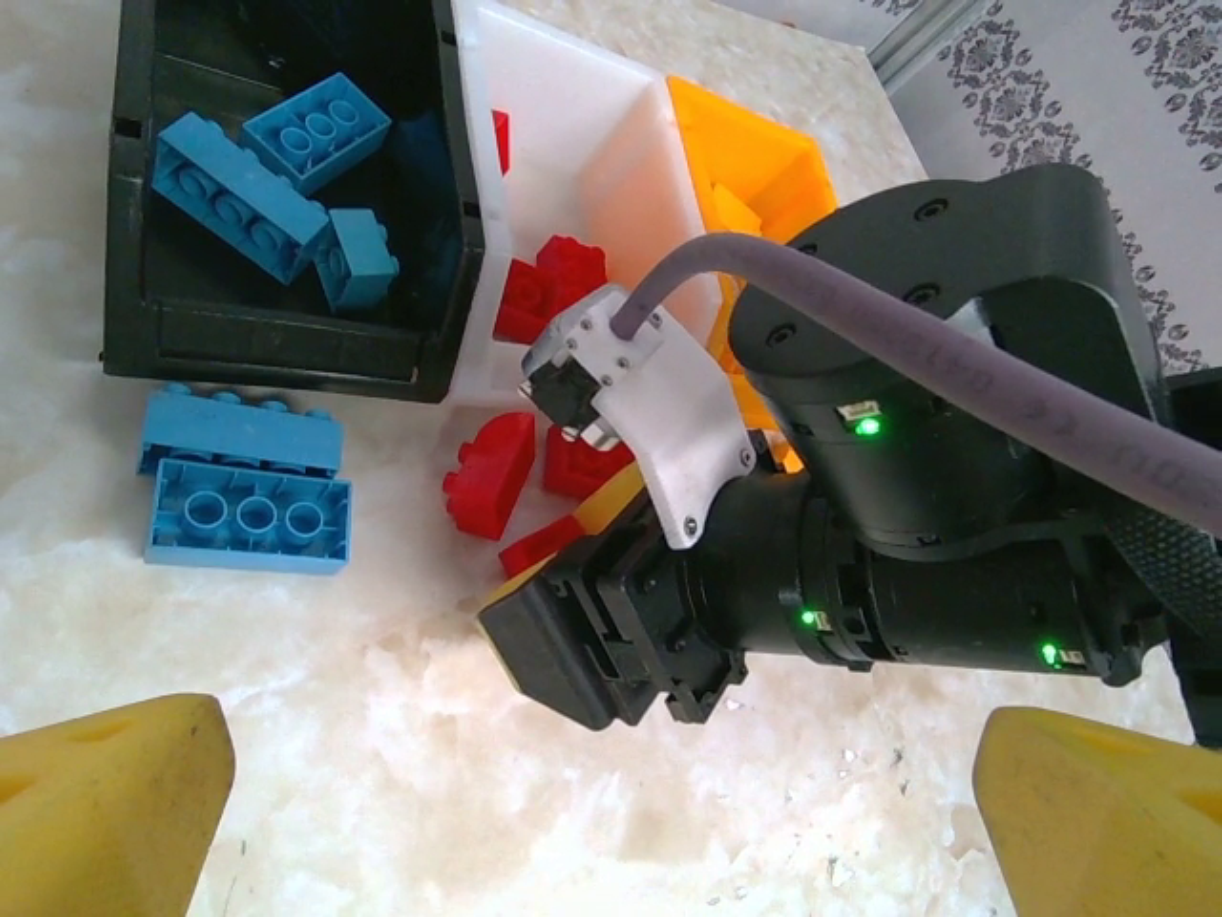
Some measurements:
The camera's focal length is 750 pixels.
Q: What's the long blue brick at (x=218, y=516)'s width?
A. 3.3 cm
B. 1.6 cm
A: A. 3.3 cm
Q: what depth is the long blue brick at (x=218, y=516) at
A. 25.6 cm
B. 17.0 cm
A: A. 25.6 cm
